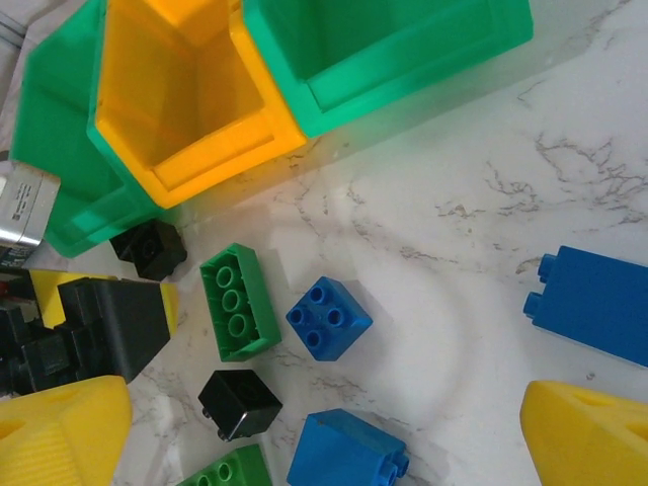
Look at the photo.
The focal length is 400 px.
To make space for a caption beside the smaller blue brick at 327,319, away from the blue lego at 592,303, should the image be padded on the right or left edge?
Left

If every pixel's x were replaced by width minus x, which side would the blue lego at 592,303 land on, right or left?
Left

